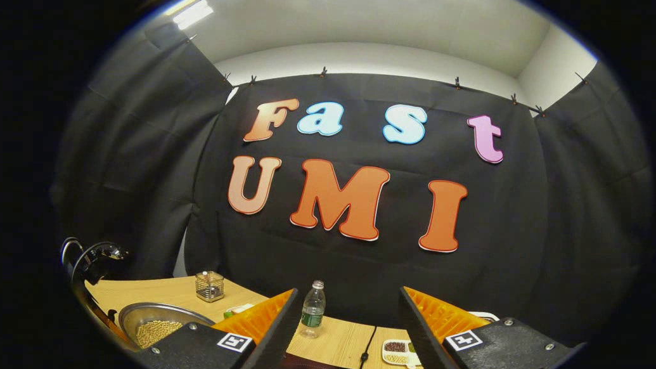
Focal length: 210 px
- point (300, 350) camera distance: 377 mm
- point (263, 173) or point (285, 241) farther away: point (263, 173)
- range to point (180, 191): 944 mm
